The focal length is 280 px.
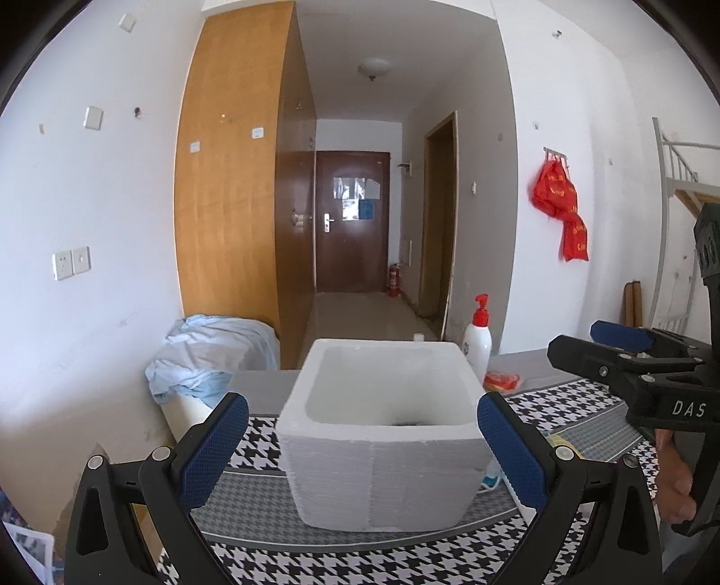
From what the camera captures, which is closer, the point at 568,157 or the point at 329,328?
the point at 568,157

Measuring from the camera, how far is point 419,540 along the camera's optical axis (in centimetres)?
22.4

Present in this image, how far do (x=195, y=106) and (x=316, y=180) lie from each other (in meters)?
2.599

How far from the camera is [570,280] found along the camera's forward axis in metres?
1.421

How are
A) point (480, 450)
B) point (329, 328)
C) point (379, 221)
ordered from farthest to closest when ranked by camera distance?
point (379, 221) → point (329, 328) → point (480, 450)

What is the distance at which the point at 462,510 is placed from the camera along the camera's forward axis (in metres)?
0.218

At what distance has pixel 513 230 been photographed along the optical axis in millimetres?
1329

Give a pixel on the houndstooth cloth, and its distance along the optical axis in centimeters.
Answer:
(252, 509), 25.4 centimeters

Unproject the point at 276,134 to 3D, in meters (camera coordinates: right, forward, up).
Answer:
(-0.429, 1.134, 0.895)

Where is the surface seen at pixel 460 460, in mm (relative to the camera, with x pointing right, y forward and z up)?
(78, 189, -117)

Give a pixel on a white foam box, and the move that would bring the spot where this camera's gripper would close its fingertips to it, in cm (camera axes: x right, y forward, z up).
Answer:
[383, 432], offset (1.6, 6.1, -5.4)

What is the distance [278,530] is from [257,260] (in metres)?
1.293

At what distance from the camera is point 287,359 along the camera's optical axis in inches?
64.69

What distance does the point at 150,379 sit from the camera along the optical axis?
3.014ft

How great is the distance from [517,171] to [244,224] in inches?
58.33

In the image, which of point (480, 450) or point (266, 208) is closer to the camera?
point (480, 450)

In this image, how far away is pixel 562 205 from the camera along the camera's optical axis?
1.140 metres

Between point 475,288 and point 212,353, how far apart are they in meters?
1.660

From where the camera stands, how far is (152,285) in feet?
3.438
